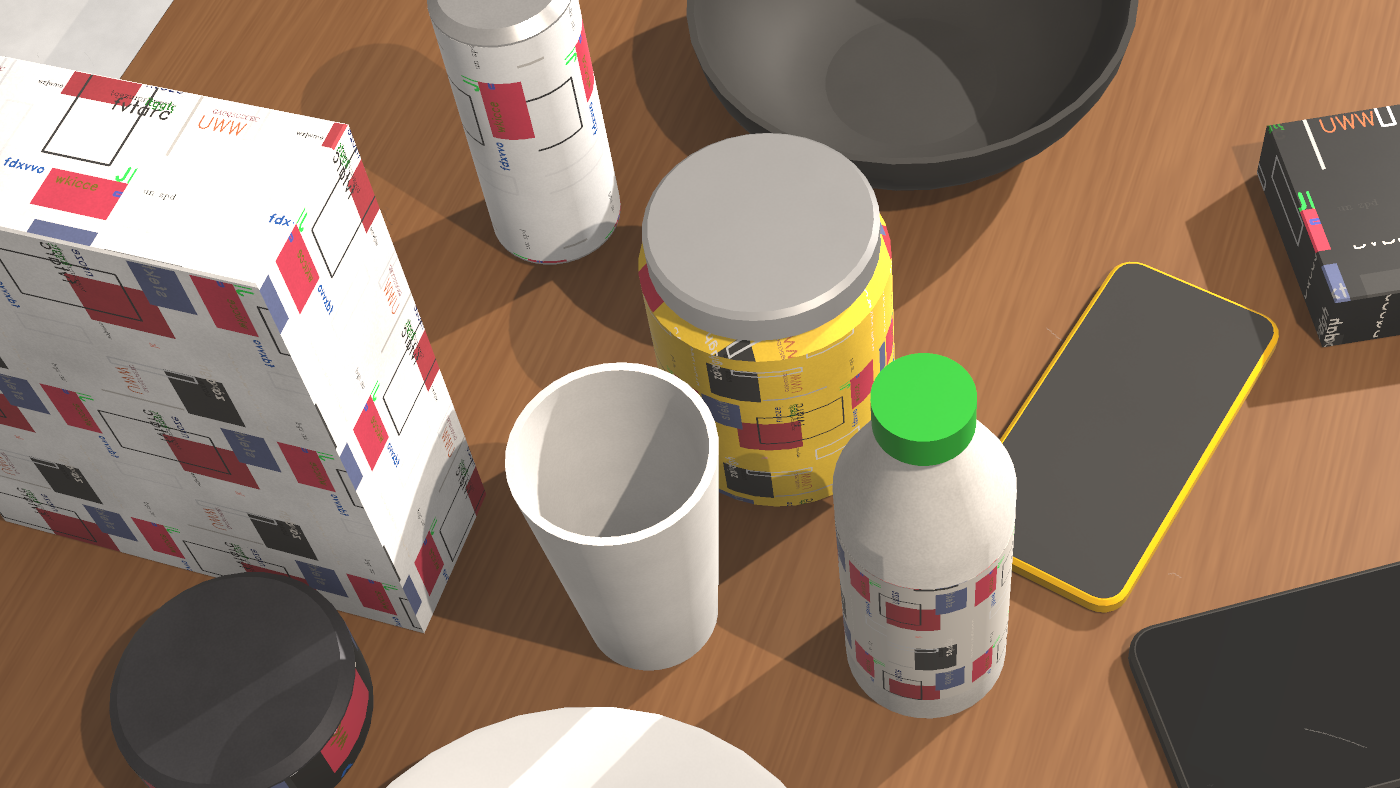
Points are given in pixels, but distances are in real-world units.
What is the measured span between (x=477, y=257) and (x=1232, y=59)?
32.5 cm

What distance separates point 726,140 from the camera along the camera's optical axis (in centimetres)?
66.0

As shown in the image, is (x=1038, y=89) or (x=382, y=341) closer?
(x=382, y=341)

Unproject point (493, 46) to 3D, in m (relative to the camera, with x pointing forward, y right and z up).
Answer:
(0.681, -0.072, 0.121)

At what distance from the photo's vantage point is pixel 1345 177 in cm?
73.8

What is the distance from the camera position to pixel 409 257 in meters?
0.80

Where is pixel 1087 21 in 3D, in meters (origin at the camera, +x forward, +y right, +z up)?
(0.802, 0.159, 0.153)

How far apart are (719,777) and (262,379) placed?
19.9 cm

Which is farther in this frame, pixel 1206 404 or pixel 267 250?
pixel 1206 404

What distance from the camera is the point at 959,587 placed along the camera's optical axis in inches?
23.20

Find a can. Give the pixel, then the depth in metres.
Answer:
(242, 689), 0.658 metres

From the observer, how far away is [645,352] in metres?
0.76

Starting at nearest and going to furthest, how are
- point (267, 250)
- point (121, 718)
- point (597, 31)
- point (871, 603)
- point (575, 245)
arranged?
point (267, 250), point (871, 603), point (121, 718), point (575, 245), point (597, 31)

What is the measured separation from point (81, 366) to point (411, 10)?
323 mm

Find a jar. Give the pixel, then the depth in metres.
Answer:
[771,305], 0.620 metres

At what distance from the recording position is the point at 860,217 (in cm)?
63.6

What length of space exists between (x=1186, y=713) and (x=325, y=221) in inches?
12.73

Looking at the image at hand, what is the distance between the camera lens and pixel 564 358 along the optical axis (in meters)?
0.76

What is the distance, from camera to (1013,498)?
58.3cm
